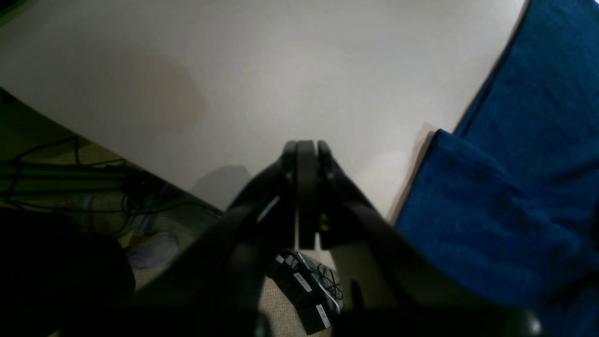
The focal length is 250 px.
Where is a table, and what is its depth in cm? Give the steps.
Position in the image: (281, 70)
Opposite edges: (33, 108), (465, 108)
Apparent size = 465 − 33 = 432 px
Actual size ≈ 31.3 cm
Distance from the camera = focal length × actual size / apparent size = 250 × 31.3 / 432 = 18.1 cm
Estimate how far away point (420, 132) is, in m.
0.187
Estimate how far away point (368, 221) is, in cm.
7.2
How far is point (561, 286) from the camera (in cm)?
18.4
